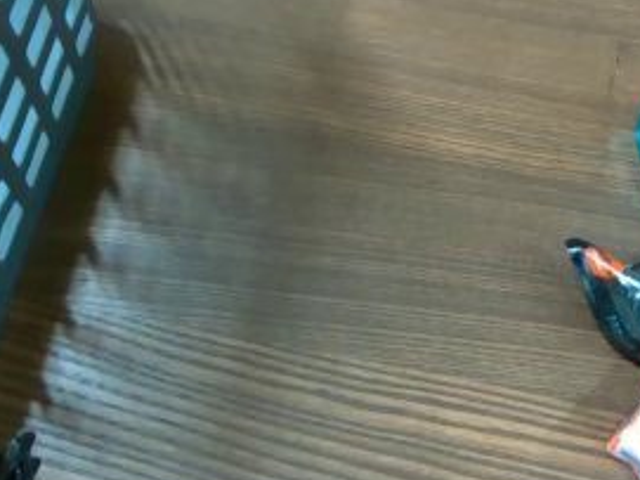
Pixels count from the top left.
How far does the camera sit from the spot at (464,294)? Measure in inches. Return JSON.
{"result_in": 15.3}
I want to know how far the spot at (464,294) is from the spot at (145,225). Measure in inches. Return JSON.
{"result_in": 6.6}
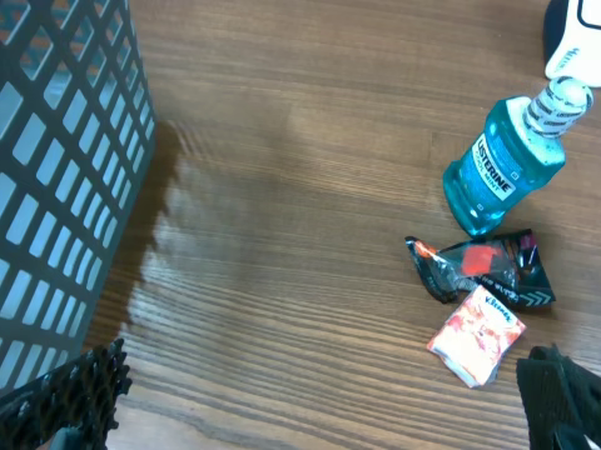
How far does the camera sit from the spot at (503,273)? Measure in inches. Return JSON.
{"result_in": 14.6}
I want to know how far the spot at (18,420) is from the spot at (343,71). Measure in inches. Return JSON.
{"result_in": 19.1}
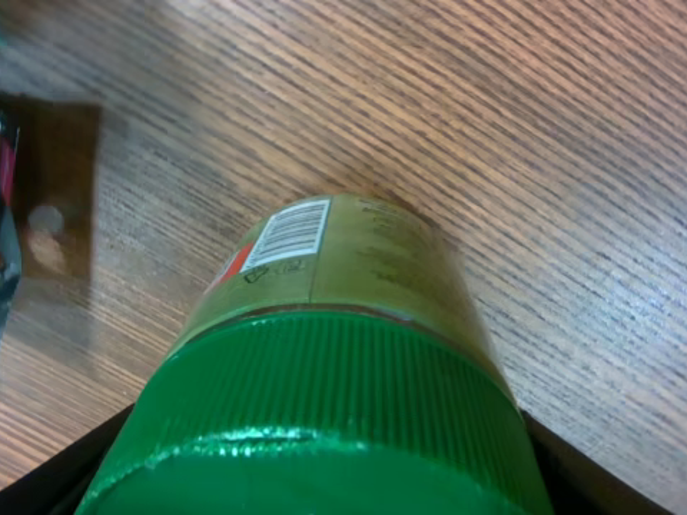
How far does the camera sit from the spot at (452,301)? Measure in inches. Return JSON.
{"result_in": 3.3}
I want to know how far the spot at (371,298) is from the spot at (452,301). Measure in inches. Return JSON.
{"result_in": 0.8}
